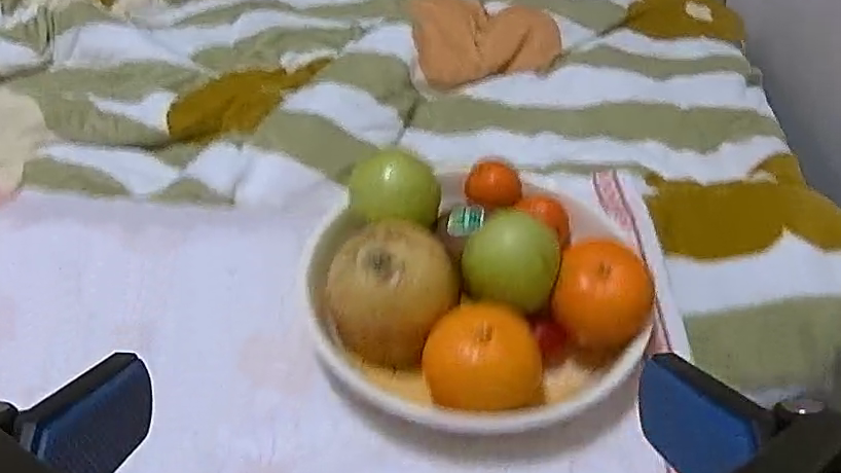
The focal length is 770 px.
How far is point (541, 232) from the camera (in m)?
0.390
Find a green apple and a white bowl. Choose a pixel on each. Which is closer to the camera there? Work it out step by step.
Green apple: at (512, 258), depth: about 38.4 cm
White bowl: at (523, 421), depth: about 34.6 cm
Comparison: 34.6 < 38.4
Answer: white bowl
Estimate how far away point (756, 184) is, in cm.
67.5
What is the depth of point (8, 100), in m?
0.869
